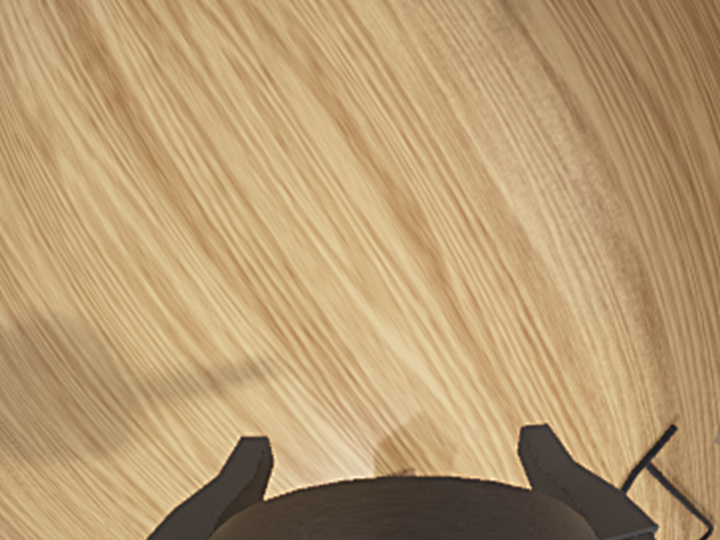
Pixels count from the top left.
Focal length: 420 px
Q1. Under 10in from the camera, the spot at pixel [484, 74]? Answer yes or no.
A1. yes

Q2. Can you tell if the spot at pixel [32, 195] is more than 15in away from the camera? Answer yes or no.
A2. no

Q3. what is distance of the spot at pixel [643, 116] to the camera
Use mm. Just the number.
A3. 177

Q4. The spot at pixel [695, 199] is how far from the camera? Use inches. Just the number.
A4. 7.3

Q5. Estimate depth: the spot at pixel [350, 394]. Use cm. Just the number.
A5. 21.0

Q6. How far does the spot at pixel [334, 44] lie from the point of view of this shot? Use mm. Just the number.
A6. 172

